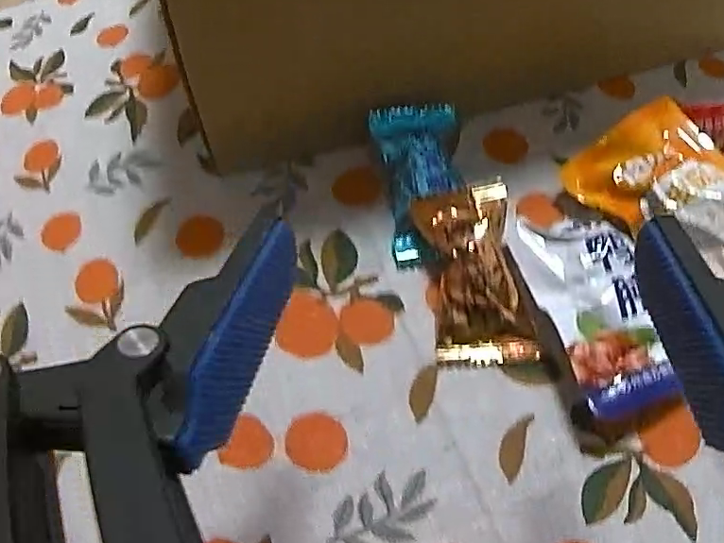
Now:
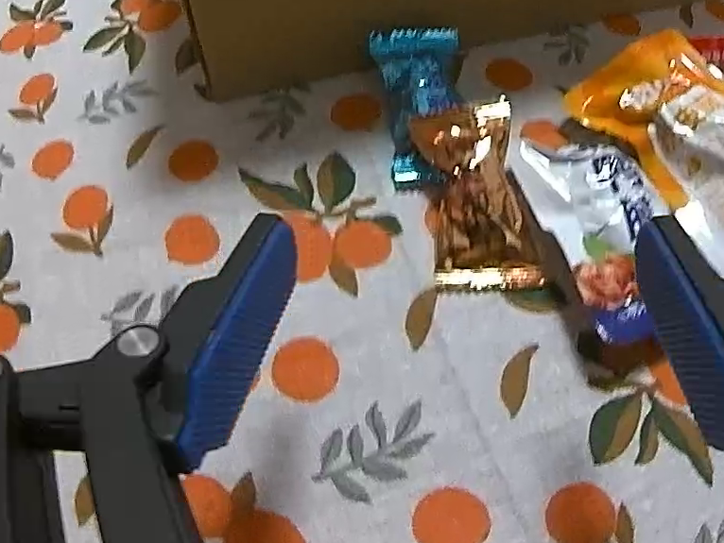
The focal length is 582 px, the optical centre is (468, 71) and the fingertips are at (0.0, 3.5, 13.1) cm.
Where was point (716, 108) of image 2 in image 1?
[707, 183]
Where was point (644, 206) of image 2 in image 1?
[635, 283]
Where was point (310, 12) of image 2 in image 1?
[310, 93]
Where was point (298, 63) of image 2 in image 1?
[299, 137]
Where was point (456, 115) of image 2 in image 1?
[454, 196]
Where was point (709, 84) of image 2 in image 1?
[700, 157]
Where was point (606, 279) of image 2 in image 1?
[598, 356]
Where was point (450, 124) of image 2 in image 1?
[448, 205]
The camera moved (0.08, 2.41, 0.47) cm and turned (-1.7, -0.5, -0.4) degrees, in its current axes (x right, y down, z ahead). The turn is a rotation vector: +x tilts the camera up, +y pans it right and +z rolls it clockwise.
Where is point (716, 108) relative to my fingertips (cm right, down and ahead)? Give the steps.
In image 1: (707, 183)
Lens distortion: too large to triangulate
Estimated depth ≈ 20.6 cm
Right of the camera ≈ 9.4 cm
Down from the camera ≈ 1.4 cm
From the fingertips = (right, down, depth) − fingertips = (9.4, 1.4, 20.6) − (0.0, 3.5, 13.1) = (9.4, -2.1, 7.5) cm
Would the fingertips close on that exact spot? no
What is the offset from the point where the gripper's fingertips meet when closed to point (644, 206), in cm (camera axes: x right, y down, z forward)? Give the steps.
In image 1: (635, 283)
Lens distortion: too large to triangulate
Estimated depth ≈ 18.6 cm
Right of the camera ≈ 5.9 cm
Down from the camera ≈ 4.5 cm
From the fingertips = (right, down, depth) − fingertips = (5.9, 4.5, 18.6) − (0.0, 3.5, 13.1) = (5.9, 1.0, 5.5) cm
Would the fingertips close on that exact spot? no
